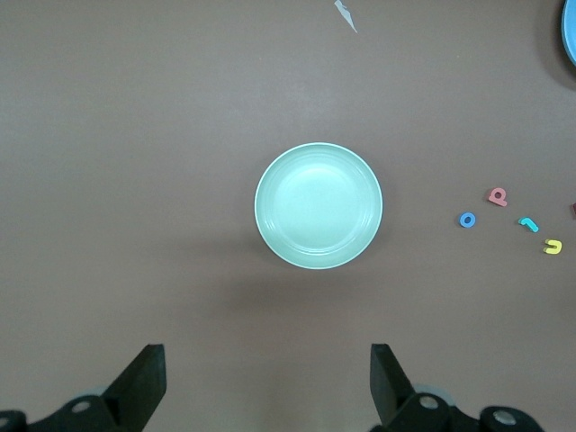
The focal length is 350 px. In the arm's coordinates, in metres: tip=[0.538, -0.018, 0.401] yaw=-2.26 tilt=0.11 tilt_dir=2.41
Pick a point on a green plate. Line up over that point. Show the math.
Green plate: at (319, 204)
Going straight down, the gripper lands at: (285, 209)
Error right in the picture: about 0.055 m
Error up in the picture: about 0.006 m
Picture right, in the arm's axes = (cos(yaw), sin(yaw)) = (cos(-2.26), sin(-2.26)) = (-0.636, -0.772)
Picture up, in the arm's axes = (-sin(yaw), cos(yaw)) = (0.772, -0.636)
Move = error right * picture right + error up * picture up = 0.055 * (-0.636, -0.772) + 0.006 * (0.772, -0.636) = (-0.030, -0.046) m
Goal = tip + move = (0.538, -0.018) + (-0.030, -0.046) = (0.508, -0.064) m
Distance to move = sqrt((-0.030)^2 + (-0.046)^2) = 0.055 m
Lined up before moving (within 0.02 m)? 0.055 >= 0.02, so no
